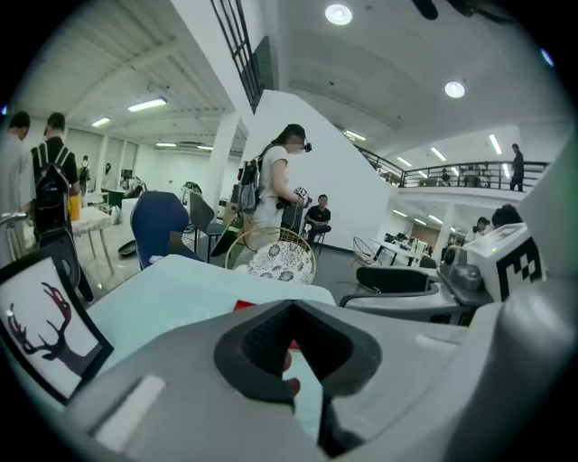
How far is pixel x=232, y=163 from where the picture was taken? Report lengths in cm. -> 445.4 cm
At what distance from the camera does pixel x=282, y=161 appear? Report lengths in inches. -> 35.2 in
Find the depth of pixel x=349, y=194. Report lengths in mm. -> 3048 mm
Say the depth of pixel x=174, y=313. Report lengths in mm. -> 221 mm
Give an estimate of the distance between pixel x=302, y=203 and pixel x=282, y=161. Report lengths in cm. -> 35.2 cm
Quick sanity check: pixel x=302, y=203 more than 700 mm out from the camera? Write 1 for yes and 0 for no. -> 1
